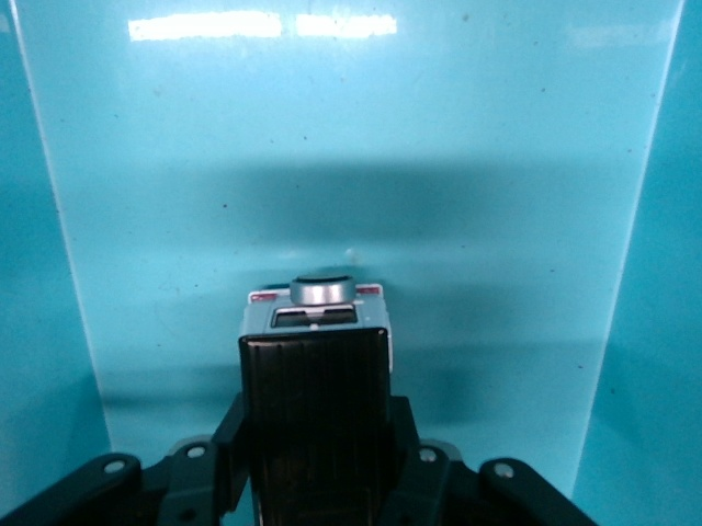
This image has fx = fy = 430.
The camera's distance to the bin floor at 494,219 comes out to 169 mm.
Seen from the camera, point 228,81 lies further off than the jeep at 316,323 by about 22 mm.
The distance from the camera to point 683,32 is 148 mm.
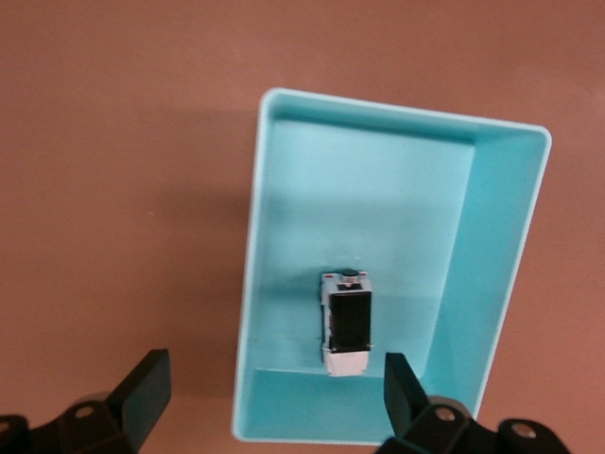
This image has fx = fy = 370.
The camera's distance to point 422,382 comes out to 461 mm.
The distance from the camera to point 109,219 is 387 mm.
